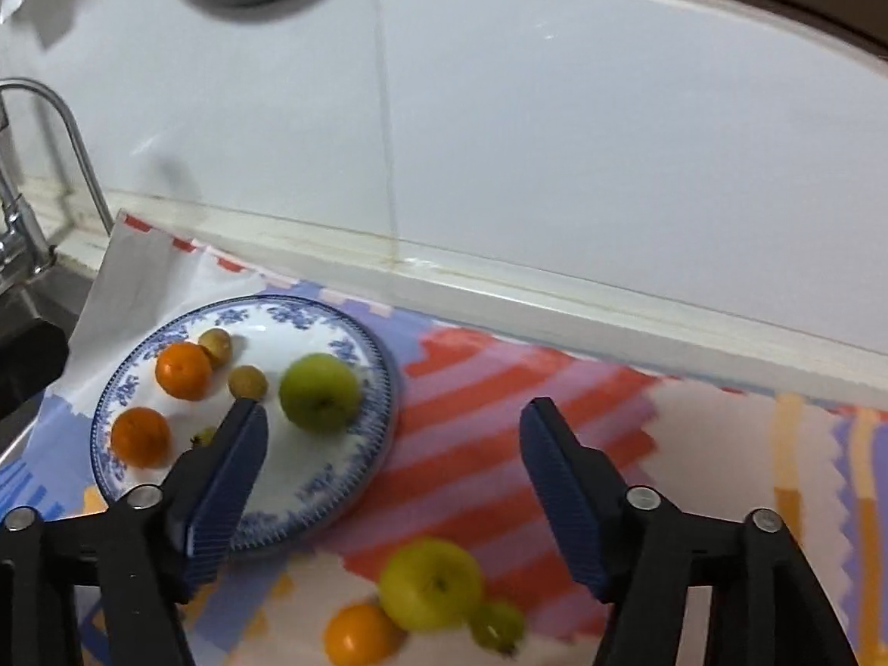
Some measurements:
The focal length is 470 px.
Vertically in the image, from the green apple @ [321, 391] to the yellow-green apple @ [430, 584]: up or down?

down

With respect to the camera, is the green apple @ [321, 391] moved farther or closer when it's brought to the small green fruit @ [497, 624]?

closer

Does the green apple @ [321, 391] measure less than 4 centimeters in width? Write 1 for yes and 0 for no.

0

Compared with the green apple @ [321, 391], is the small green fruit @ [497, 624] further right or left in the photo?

right

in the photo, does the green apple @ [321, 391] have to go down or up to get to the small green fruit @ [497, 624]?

down

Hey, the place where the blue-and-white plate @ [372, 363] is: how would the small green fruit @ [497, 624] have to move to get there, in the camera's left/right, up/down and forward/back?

6.2 centimeters left, 9.9 centimeters up, 15.1 centimeters forward

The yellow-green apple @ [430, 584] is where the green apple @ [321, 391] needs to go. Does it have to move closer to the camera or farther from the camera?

closer

